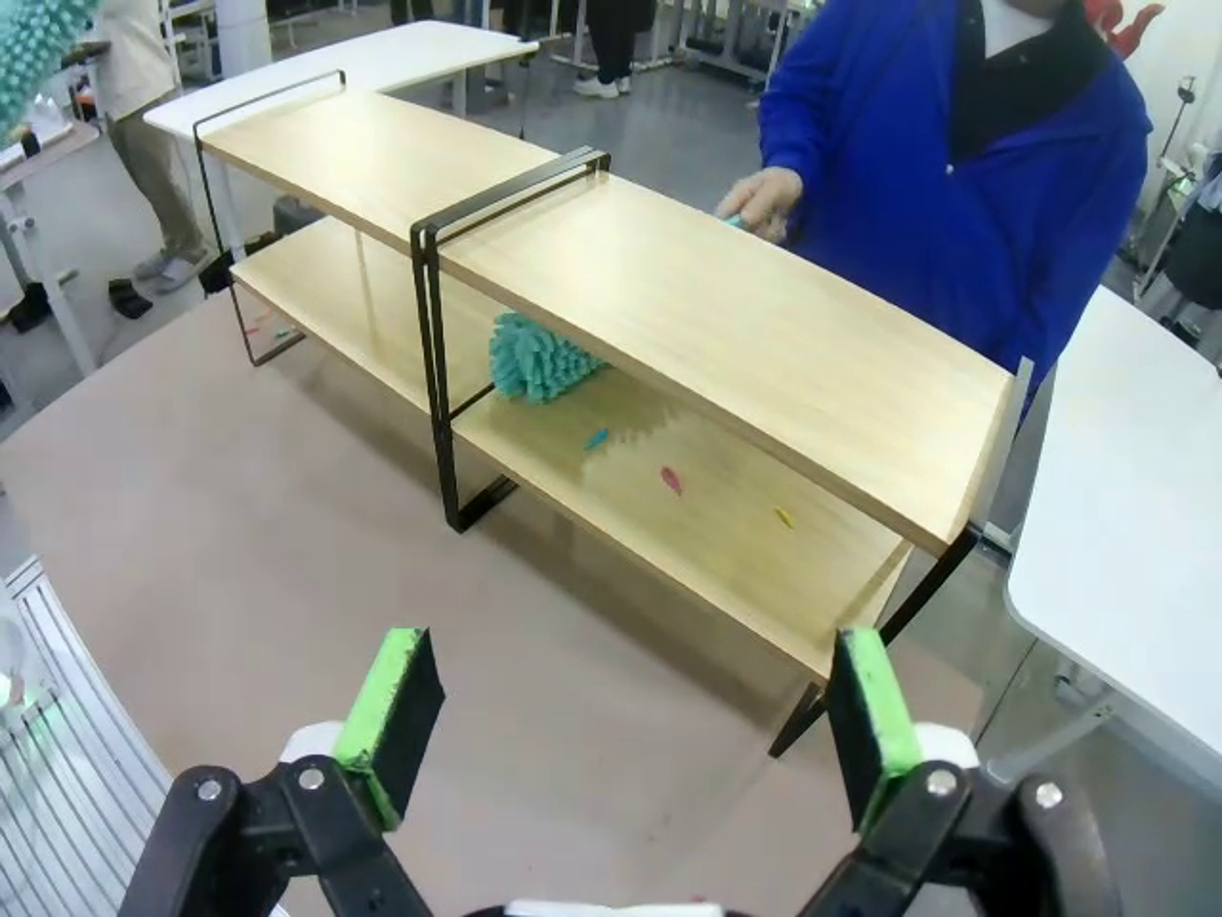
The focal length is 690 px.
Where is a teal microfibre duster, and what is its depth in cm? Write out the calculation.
Location: (537, 363)
Edges: (492, 342), (570, 386)
Apparent size = √((570 - 492)² + (386 - 342)²) = 90 px
Actual size ≈ 8.4 cm
Distance = focal length × actual size / apparent size = 690 × 8.4 / 90 = 64.4 cm
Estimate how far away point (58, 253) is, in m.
2.405
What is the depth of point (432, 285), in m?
0.488
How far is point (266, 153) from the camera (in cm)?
57.7
